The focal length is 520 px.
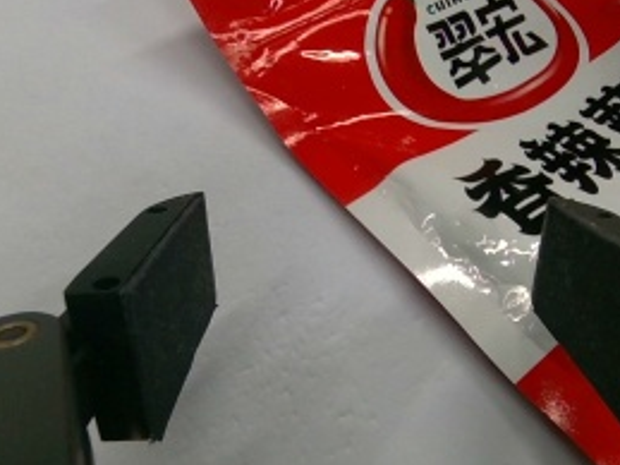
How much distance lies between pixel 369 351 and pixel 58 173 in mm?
94

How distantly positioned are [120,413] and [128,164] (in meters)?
0.086

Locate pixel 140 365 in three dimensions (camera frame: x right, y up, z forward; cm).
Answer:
(-2.3, -1.8, 7.1)

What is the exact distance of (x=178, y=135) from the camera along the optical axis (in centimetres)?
14.9

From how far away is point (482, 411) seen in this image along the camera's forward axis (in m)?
0.110

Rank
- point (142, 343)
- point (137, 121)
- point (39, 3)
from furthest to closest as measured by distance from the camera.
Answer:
point (39, 3)
point (137, 121)
point (142, 343)

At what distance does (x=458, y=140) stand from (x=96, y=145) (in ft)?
0.328

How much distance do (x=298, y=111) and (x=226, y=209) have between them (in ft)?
0.118

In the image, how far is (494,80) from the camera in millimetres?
156

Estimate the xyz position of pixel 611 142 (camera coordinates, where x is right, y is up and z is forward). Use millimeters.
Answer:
(84, 25, 140)

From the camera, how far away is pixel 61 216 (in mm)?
134

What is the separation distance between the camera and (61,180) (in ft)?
0.459

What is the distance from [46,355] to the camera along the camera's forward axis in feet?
0.209

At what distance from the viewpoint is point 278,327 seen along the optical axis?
120mm

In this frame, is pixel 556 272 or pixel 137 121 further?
pixel 137 121

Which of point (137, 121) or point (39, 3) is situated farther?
point (39, 3)

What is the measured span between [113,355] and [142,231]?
2.2 cm

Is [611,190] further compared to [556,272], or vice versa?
[611,190]

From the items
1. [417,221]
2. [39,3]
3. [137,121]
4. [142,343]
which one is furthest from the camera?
[39,3]

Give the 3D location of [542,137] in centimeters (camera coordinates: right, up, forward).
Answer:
(6.5, 2.6, 14.2)

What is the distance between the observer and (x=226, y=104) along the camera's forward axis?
15.6cm

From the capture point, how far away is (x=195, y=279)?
0.093 meters

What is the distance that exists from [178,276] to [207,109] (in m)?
0.082
